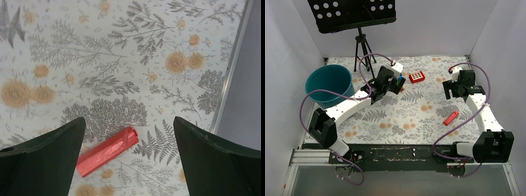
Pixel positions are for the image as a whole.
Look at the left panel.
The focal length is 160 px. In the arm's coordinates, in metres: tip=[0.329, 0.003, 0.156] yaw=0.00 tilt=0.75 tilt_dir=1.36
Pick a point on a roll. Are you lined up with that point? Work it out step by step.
Roll: at (107, 151)
Going straight down, the gripper lands at: (114, 99)
Error right in the image: about -0.016 m
Error up in the image: about -0.088 m
Image right, in the arm's axes = (cos(yaw), sin(yaw)) = (cos(0.00), sin(0.00)) = (1.000, 0.000)
Image up, in the arm's axes = (-sin(yaw), cos(yaw)) = (0.000, 1.000)
Move = error right * image right + error up * image up = -0.016 * (1.000, 0.000) + (-0.088) * (0.000, 1.000) = (-0.016, -0.088) m
Goal = tip + move = (0.329, 0.003) + (-0.016, -0.088) = (0.313, -0.085) m
Length of the move = sqrt((-0.016)^2 + (-0.088)^2) = 0.089 m
Lined up (within 0.02 m)? 0.089 >= 0.02, so no
